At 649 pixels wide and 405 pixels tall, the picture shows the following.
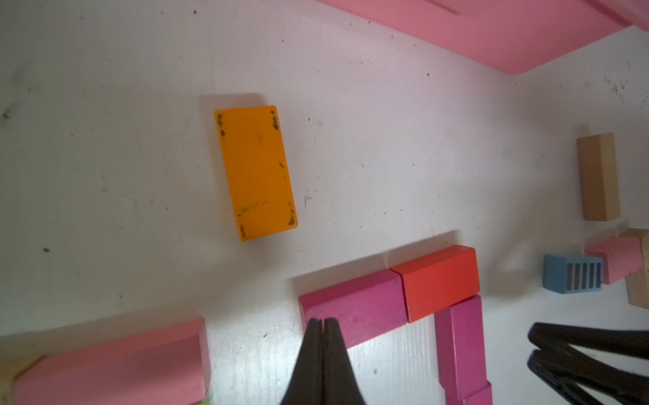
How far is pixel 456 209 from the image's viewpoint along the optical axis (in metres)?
0.162

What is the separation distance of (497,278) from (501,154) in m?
0.091

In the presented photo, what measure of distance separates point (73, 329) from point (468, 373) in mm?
218

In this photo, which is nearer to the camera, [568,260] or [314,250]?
[314,250]

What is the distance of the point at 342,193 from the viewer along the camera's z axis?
13.4 cm

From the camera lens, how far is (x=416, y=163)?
15.0 centimetres

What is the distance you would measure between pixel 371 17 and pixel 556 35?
0.363 ft

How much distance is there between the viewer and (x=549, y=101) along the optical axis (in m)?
0.197

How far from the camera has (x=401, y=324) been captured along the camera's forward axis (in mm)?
133

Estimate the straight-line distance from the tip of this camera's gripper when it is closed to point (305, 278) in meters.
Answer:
0.035

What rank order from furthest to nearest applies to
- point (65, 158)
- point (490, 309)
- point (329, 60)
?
point (490, 309), point (329, 60), point (65, 158)

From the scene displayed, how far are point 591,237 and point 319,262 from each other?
27.6 cm

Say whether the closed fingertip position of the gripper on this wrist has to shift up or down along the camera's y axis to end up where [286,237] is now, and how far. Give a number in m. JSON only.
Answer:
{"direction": "up", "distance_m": 0.032}

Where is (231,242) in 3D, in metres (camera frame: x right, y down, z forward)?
(-0.047, 0.020, 0.115)

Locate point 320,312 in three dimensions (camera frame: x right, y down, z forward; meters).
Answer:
(-0.002, 0.054, 0.117)

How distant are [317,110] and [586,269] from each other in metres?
0.259

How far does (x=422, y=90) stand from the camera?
0.151 metres

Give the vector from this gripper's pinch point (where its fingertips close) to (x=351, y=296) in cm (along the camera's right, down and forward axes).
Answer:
(1.5, -0.3, 2.7)

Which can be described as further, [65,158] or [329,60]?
[329,60]

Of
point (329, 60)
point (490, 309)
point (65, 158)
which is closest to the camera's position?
point (65, 158)

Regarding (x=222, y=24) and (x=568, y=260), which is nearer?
(x=222, y=24)

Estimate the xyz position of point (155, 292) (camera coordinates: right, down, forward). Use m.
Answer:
(-0.078, 0.039, 0.105)

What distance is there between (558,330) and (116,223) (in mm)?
253

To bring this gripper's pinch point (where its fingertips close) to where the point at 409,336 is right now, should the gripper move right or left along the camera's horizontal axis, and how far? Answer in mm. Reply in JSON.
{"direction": "right", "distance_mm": 57}

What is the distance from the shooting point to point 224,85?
11.4cm

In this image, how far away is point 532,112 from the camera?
0.621 ft

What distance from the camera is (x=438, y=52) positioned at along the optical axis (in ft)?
0.510
